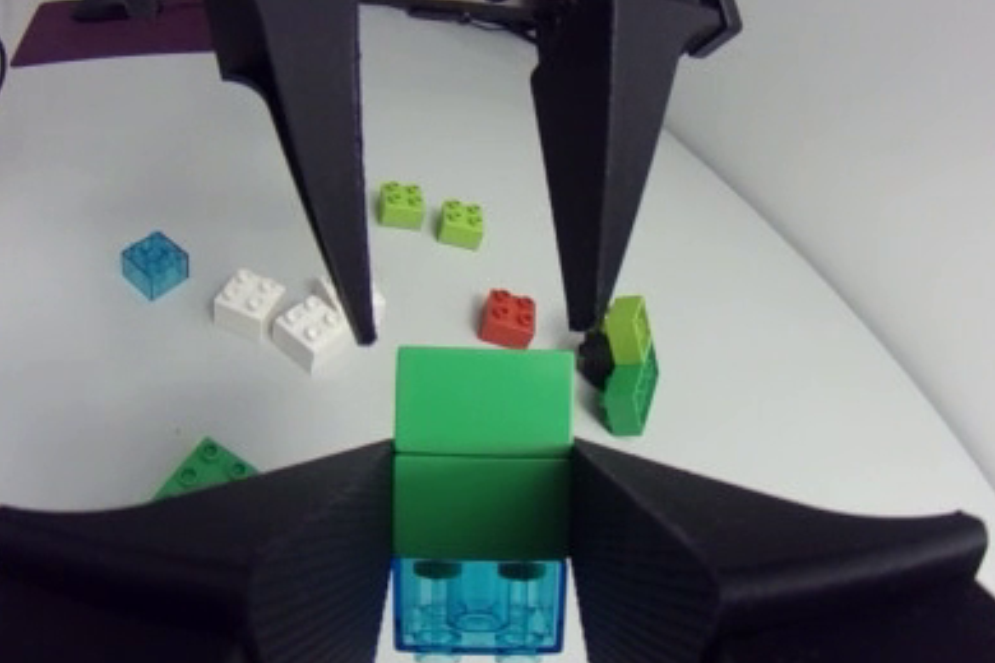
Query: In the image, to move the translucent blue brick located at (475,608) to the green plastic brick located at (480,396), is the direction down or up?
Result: up
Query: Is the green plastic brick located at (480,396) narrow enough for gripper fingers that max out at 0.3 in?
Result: no
